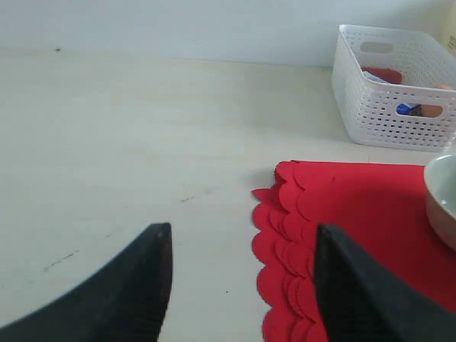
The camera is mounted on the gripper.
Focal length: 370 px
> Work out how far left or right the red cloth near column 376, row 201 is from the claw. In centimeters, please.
right: 13.5 centimeters
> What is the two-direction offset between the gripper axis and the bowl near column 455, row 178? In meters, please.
right: 0.212 meters and down: 0.088 meters
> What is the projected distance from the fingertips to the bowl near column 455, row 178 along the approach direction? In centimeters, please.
24.7 centimeters
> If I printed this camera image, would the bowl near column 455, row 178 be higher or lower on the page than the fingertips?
higher
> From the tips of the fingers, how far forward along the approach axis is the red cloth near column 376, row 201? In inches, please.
9.7 inches
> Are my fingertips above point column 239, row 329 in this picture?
yes
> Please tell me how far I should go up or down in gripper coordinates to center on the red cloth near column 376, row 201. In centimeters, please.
down: 11.4 centimeters
